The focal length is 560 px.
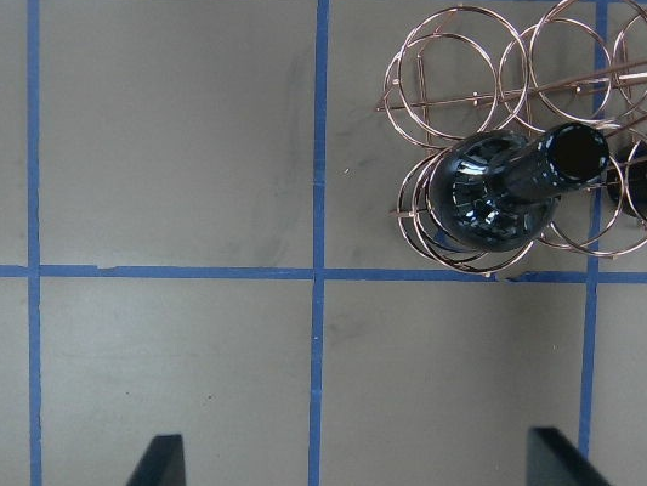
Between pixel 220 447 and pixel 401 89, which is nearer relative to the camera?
pixel 401 89

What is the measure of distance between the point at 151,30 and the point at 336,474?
41.4cm

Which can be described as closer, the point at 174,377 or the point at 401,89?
the point at 401,89

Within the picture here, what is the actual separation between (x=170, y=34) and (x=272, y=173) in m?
0.144

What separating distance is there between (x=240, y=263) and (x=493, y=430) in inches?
10.47

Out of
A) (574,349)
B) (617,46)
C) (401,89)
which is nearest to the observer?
(401,89)

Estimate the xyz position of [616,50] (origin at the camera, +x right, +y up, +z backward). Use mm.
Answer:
(240, 158, -460)

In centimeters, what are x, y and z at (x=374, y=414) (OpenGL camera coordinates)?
(4.5, -15.0, -49.5)

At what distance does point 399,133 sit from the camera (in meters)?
0.434

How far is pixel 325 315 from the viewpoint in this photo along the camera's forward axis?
48.8 cm

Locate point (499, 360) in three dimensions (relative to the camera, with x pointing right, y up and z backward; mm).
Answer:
(154, -102, -494)

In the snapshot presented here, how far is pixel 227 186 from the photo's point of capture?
0.478m

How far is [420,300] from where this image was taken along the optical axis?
0.489 meters

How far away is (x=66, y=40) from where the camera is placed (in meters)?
0.465

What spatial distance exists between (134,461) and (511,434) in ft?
1.092

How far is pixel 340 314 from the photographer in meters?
0.488

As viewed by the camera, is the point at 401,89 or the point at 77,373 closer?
the point at 401,89

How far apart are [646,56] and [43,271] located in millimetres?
550

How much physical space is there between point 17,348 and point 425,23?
43.4 cm

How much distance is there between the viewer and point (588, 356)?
0.496 meters

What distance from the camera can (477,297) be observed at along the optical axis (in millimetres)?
490

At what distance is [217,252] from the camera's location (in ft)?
1.580

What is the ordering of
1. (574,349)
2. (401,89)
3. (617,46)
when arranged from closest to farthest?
1. (401,89)
2. (617,46)
3. (574,349)
